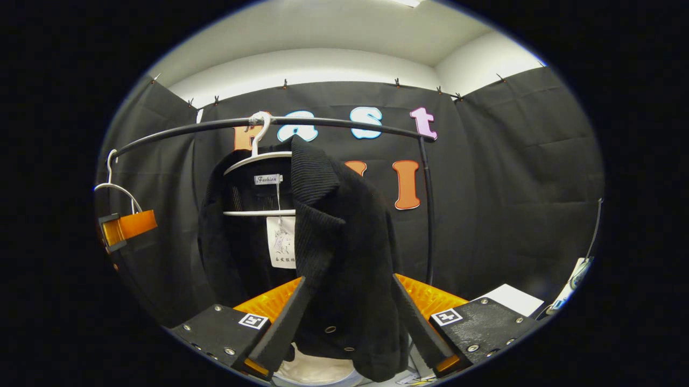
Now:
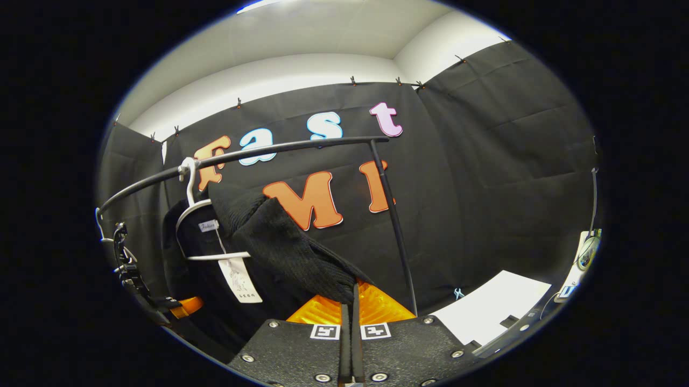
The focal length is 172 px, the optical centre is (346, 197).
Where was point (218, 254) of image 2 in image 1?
[270, 210]
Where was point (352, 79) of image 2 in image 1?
[396, 81]
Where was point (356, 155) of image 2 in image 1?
[392, 152]
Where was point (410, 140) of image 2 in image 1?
[442, 147]
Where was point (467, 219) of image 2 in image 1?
[481, 231]
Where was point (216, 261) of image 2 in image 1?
[263, 218]
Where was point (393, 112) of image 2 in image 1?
[430, 118]
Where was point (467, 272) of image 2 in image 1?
[469, 283]
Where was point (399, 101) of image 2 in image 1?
[438, 109]
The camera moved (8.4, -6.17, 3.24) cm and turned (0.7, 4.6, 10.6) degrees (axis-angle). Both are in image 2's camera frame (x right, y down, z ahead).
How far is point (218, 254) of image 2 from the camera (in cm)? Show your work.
In image 1: (270, 210)
Lens distortion: too large to triangulate
Estimated depth ~ 23.3 cm
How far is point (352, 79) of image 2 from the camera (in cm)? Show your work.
In image 1: (396, 81)
Lens distortion: too large to triangulate
Estimated depth ~ 119.7 cm
